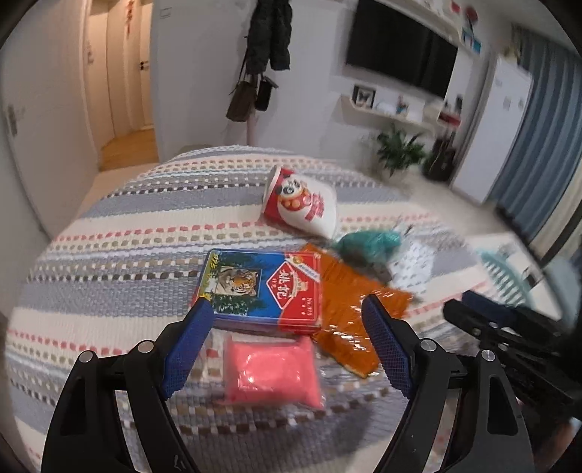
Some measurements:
Q1. is the card box located at x=262, y=288 nearer to camera compared to pixel x=305, y=401
Write 1 for yes and 0 for no.
A1. 0

Q2. what is distance of the bed located at x=112, y=254 to the camera
[millimeters] Number only.
A2. 180

Q3. Please compute the straight-line distance between the bed located at x=112, y=254 and the card box located at x=262, y=288. [millimeters] Number only.
A3. 162

